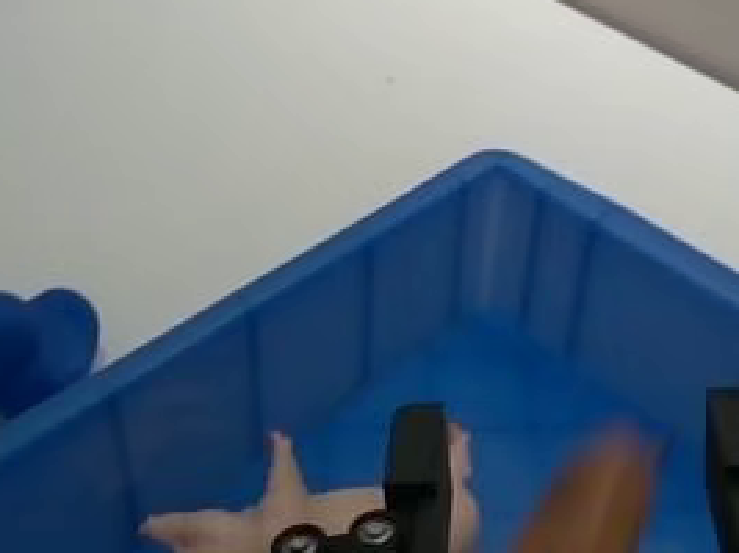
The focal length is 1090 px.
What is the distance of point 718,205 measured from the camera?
486 millimetres

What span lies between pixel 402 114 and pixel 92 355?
0.678ft

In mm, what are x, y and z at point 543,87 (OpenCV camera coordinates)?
(91, -98, 557)

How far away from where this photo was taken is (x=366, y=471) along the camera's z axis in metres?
0.369

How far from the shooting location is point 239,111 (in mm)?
532

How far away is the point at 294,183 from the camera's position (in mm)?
493

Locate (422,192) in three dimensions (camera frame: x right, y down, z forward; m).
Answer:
(0.018, -0.029, 0.371)

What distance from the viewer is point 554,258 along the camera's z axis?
1.270 feet

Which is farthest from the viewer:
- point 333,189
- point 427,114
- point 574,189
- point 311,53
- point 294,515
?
point 311,53

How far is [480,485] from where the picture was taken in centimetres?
36.7

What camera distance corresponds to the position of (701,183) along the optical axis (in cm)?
49.8

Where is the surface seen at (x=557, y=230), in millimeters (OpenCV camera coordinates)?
(66, -16, 379)

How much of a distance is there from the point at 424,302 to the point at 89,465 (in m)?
0.132

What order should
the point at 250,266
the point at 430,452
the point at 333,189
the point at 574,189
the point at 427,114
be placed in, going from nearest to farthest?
the point at 430,452
the point at 574,189
the point at 250,266
the point at 333,189
the point at 427,114

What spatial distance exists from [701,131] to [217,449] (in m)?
0.306

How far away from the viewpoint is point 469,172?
38.2 cm

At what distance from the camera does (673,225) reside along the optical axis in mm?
475

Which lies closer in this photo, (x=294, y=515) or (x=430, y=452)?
(x=430, y=452)

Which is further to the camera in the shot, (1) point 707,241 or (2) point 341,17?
(2) point 341,17

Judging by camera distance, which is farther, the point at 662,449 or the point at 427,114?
the point at 427,114

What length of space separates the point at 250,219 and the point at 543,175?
5.70 inches

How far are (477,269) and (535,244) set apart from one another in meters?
0.030

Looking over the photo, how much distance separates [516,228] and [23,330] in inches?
6.55
